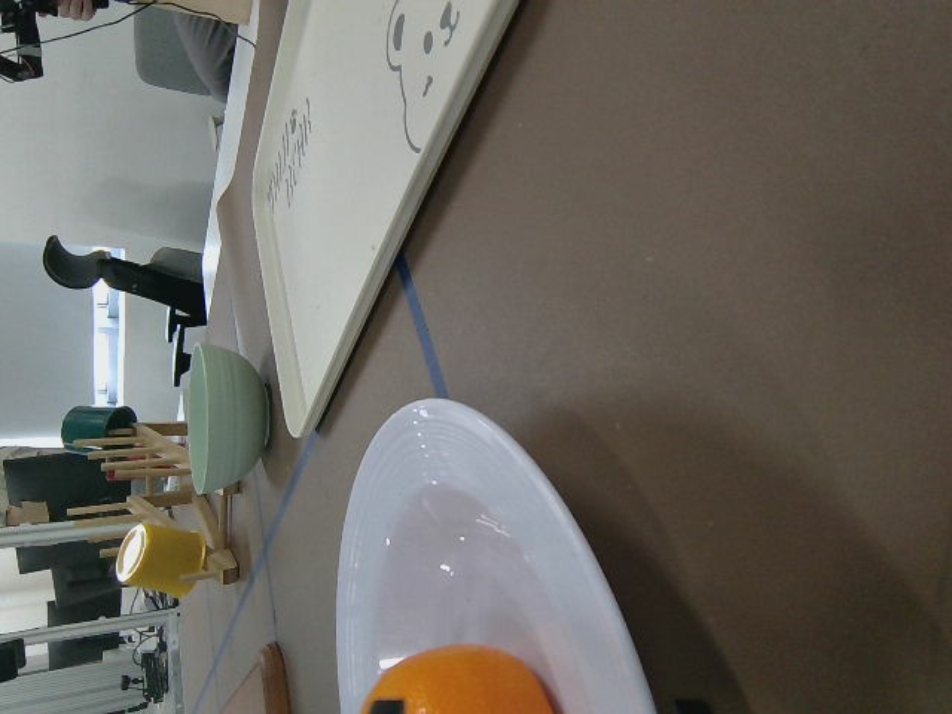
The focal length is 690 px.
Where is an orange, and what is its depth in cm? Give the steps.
Location: (457, 677)
Edges: (381, 679), (537, 679)
Apparent span = 537 - 381 = 156 px
Real span: about 5.1 cm
Depth = focal length * real span / apparent span = 690 * 5.1 / 156 = 22.6 cm
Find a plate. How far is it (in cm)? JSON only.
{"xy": [464, 549], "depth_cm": 26.0}
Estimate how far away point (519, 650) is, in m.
0.233
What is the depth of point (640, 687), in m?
0.142
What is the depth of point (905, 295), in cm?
12.9
